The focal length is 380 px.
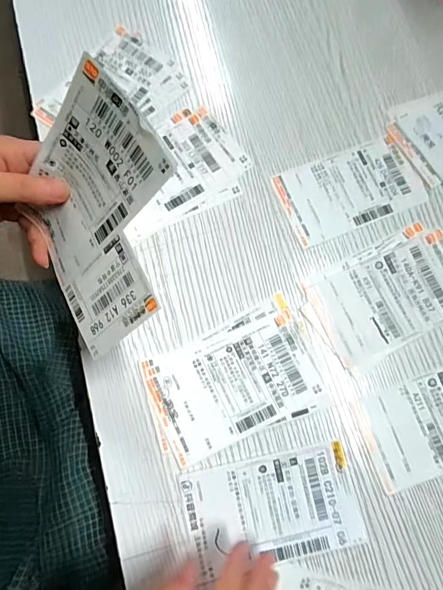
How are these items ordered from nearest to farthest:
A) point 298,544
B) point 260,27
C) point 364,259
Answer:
point 298,544
point 364,259
point 260,27

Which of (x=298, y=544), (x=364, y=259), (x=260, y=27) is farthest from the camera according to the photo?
(x=260, y=27)

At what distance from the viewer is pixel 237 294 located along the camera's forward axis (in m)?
0.33

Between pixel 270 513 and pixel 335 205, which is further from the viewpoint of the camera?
pixel 335 205

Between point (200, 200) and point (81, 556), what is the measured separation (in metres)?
0.34

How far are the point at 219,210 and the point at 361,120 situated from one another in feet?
0.55

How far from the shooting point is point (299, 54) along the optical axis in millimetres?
383

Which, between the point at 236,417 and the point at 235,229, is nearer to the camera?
the point at 236,417

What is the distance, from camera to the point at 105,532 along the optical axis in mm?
349

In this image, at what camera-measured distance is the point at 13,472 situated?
334 mm

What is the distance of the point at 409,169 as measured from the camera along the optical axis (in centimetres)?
35.9

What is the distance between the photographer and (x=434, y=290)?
0.33m

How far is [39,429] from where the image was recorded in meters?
0.35

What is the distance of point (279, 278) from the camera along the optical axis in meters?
0.33

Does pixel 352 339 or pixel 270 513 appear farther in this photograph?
pixel 352 339

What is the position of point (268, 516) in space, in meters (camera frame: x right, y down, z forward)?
(0.035, 0.168, 0.290)

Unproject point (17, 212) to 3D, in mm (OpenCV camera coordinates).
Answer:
(-150, -61, 282)

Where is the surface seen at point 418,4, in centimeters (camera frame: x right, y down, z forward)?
(20.8, -30.7, 40.4)

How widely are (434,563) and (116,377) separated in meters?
0.28

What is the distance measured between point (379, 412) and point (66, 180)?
0.29 meters

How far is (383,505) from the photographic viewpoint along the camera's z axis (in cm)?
29.4

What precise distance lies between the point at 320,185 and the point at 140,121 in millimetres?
202

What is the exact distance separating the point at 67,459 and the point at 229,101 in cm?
37.3
